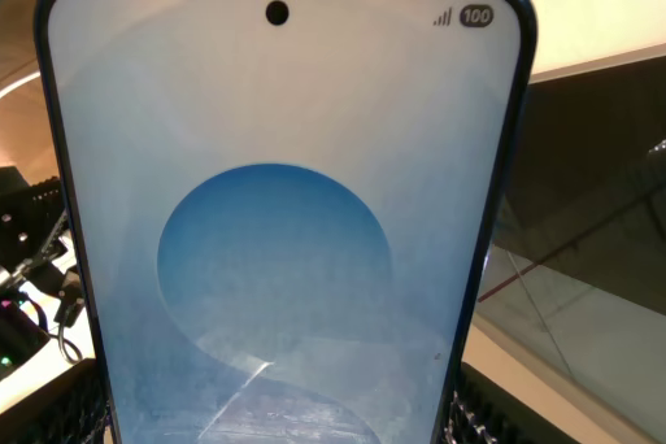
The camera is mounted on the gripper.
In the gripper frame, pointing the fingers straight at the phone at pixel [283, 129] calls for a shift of 0.2 centimetres to the right and 5.6 centimetres up.
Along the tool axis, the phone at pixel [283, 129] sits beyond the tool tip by 0.5 centimetres.
